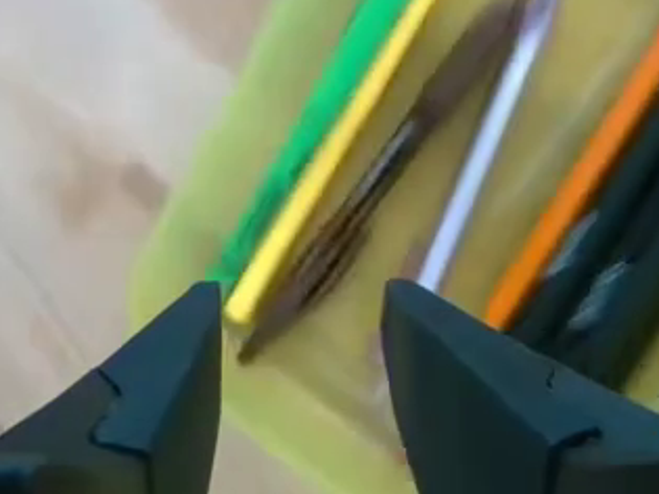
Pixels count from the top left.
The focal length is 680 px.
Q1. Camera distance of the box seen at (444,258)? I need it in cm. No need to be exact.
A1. Maybe 21 cm.

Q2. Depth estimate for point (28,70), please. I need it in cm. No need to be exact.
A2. Looks like 25 cm.

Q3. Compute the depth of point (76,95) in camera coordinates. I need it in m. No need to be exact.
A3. 0.25 m or so.

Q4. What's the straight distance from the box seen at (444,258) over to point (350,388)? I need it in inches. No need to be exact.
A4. About 2 in apart.

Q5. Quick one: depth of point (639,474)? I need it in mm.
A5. It's about 55 mm away.

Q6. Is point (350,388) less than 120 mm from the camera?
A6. No.

